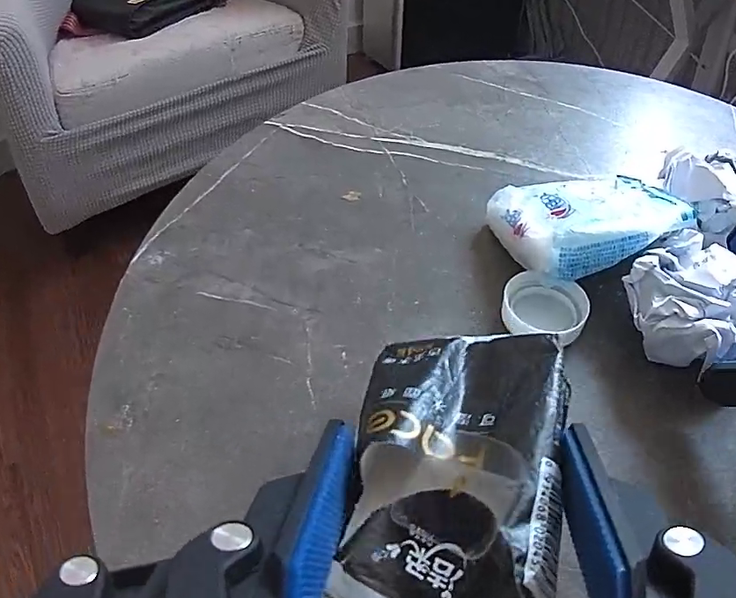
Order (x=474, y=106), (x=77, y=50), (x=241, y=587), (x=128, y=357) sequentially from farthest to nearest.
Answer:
(x=77, y=50) > (x=474, y=106) > (x=128, y=357) > (x=241, y=587)

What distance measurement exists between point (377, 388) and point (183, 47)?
89.6 centimetres

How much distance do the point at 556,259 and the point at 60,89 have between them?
0.886 meters

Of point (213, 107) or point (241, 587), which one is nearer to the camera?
point (241, 587)

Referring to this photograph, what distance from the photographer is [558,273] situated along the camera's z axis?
0.595ft

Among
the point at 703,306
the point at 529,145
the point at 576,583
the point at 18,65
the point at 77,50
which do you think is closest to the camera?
the point at 576,583

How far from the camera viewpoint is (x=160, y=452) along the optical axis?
157 millimetres

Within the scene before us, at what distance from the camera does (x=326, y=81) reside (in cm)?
102.6

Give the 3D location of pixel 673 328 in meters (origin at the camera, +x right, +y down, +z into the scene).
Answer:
(0.097, 0.010, 0.153)

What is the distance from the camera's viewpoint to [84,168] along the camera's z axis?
2.757ft

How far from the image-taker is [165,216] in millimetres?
237

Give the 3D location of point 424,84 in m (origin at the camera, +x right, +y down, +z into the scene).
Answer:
(0.033, -0.138, 0.329)

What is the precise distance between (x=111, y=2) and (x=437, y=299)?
1.112 m

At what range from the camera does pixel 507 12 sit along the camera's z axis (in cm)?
150.3

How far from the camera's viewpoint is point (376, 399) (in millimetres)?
126

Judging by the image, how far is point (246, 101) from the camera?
3.106 ft

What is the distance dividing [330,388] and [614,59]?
1549mm

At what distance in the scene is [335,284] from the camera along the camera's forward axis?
0.204m

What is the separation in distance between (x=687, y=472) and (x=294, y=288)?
15.3 cm

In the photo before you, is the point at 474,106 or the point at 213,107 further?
the point at 213,107

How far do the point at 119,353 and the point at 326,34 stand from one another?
0.926m

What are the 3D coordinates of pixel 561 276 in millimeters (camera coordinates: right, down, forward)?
(68, -8, 182)

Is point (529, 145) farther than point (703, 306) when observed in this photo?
Yes
